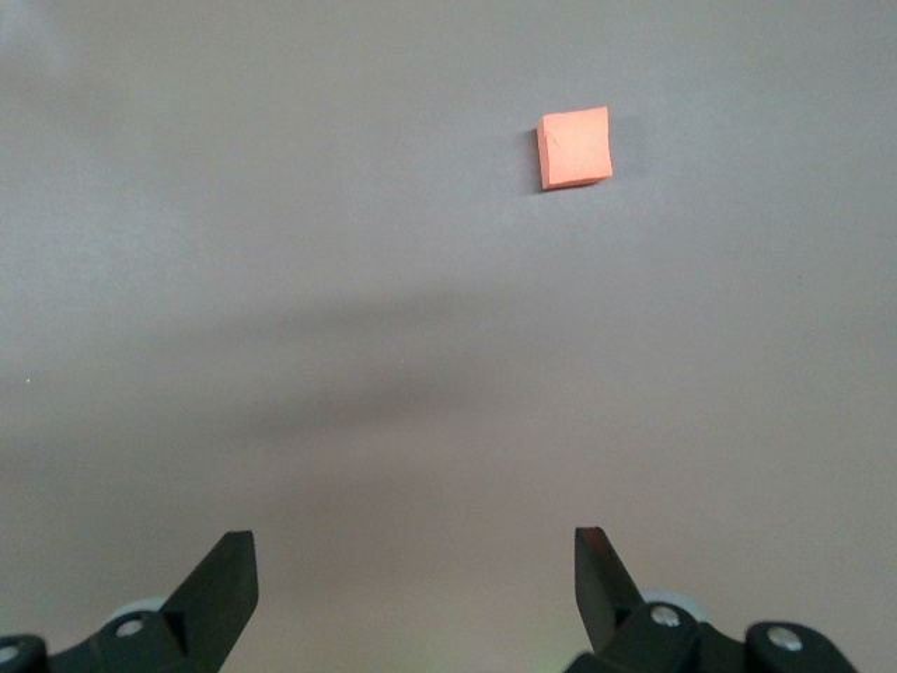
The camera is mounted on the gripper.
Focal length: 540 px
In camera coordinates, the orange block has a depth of 21 inches.
